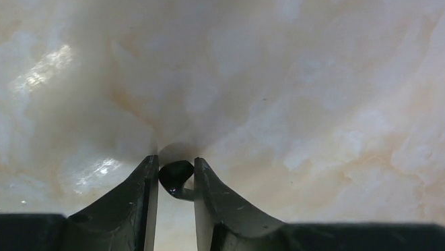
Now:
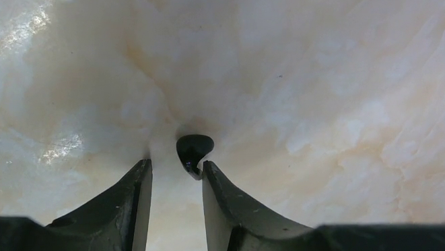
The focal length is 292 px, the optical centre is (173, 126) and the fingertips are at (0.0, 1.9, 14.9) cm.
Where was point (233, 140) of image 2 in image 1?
[228, 164]
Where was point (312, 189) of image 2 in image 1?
[321, 203]
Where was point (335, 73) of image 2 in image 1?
[321, 90]
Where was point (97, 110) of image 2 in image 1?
[94, 150]
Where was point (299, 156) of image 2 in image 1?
[301, 172]
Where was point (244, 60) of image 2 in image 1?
[226, 89]
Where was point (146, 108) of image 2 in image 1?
[139, 143]
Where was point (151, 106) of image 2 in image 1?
[143, 141]
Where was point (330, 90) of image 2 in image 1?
[319, 105]
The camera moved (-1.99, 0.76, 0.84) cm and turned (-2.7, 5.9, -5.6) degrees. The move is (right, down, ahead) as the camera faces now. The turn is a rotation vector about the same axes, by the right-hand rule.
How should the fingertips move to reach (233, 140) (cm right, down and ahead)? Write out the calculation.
Same point in image 1: (228, 164)
Lens distortion: small
Without the rotation = (228, 164) rotated by (2.7, -5.9, 5.6) degrees = (194, 153)
Parallax in x = 194 - 233 = -39 px
Pixels from centre = 194 - 173 = 21 px
Depth = (focal length * move right - pixels from centre * move ahead) / parallax = (292 * (-1.99) - 21 * 0.84) / (-39) = (-581.08 - 17.64) / (-39) = -598.72 / (-39) = 15.4 cm
Right of the camera = (x - centre x) * depth / focal length = (233 - 173) * 15.4 / 292 = 3.2 cm
Down from the camera = (y - centre y) * depth / focal length = (140 - 126) * 15.4 / 292 = 0.7 cm
Offset = (right, down, depth) - fingertips = (3.2, 0.7, 15.4) - (0.0, 1.9, 14.9) = (3.2, -1.2, 0.5) cm
Between the fingers? maybe
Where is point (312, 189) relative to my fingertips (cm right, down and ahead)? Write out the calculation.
Same point in image 1: (321, 203)
Lens distortion: small
Without the rotation = (321, 203) rotated by (2.7, -5.9, 5.6) degrees = (277, 197)
Parallax in x = 277 - 312 = -35 px
Pixels from centre = 277 - 173 = 104 px
Depth = (focal length * move right - pixels from centre * move ahead) / parallax = (292 * (-1.99) - 104 * 0.84) / (-35) = (-581.08 - 87.36) / (-35) = -668.44 / (-35) = 19.1 cm
Right of the camera = (x - centre x) * depth / focal length = (312 - 173) * 19.1 / 292 = 9.1 cm
Down from the camera = (y - centre y) * depth / focal length = (189 - 126) * 19.1 / 292 = 4.1 cm
Offset = (right, down, depth) - fingertips = (9.1, 4.1, 19.1) - (0.0, 1.9, 14.9) = (9.1, 2.2, 4.2) cm
Between the fingers? no
